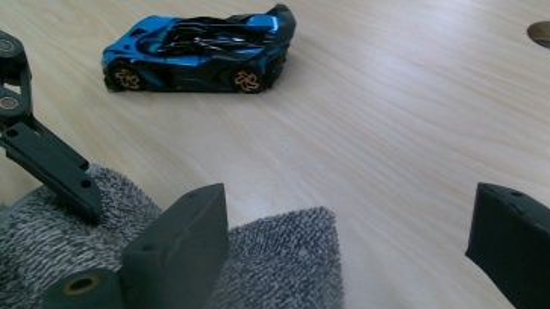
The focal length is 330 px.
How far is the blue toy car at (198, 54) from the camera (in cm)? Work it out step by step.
Actual span ≈ 13.5 cm
Edge pixels: (101, 63), (288, 47)
Span in pixels = √((288 − 101)² + (63 − 47)²) = 188 px
Distance = focal length × actual span ÷ span in pixels = 330 × 13.5 ÷ 188 = 23.7 cm
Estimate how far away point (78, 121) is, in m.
0.230
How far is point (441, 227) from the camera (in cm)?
16.9
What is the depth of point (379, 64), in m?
0.255
